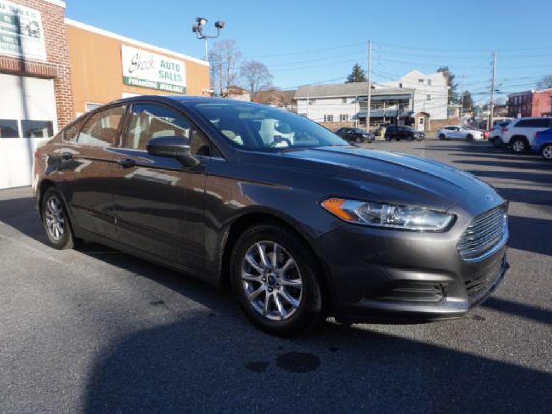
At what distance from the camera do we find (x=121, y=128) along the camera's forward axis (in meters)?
4.04

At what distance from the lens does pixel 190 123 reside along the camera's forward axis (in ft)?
11.3

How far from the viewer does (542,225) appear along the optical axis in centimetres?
613

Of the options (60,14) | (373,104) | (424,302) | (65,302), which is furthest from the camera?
(373,104)

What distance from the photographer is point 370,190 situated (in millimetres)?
2530

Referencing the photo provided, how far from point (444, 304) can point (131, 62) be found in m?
14.3

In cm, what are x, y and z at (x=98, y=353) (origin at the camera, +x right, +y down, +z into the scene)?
(-112, 92, 274)

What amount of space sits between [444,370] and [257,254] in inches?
52.7

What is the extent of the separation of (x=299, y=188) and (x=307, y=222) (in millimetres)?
234

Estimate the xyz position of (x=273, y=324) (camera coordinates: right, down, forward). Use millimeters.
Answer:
(-19, 778, 2875)

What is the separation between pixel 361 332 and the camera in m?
2.96

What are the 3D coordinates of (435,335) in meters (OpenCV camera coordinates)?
(1.08, 0.87, 2.91)

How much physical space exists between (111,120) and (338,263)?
283cm

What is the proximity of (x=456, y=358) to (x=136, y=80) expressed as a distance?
14490 millimetres

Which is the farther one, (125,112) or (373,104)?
(373,104)

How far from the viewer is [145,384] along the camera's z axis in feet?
7.86

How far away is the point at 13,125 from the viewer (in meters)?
11.0

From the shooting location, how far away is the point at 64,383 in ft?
7.94

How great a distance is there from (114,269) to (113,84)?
1108 centimetres

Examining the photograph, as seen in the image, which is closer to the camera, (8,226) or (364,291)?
(364,291)

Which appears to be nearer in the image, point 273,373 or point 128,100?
point 273,373

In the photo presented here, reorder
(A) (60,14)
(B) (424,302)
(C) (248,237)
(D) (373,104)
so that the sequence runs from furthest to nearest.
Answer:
1. (D) (373,104)
2. (A) (60,14)
3. (C) (248,237)
4. (B) (424,302)

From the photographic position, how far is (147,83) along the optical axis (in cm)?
1525
